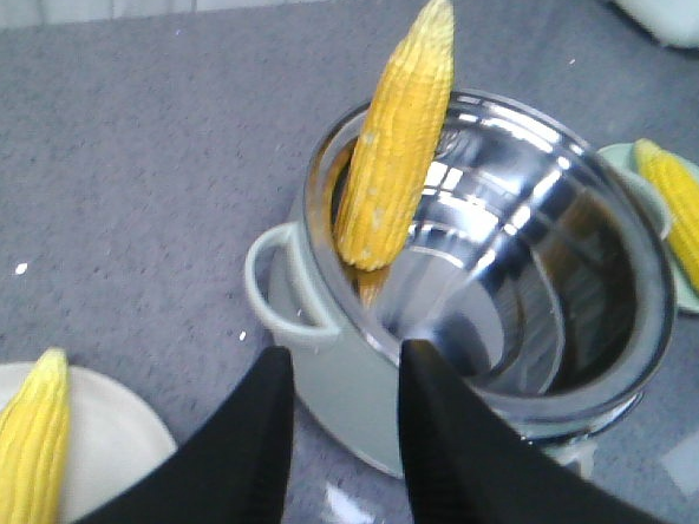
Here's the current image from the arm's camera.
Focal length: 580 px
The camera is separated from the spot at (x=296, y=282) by 320 millimeters.
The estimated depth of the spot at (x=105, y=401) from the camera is 351 millimeters.
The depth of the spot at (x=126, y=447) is 345 millimeters.
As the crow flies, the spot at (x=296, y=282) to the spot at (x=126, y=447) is 142 millimeters.
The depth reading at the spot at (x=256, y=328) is 423 millimeters.
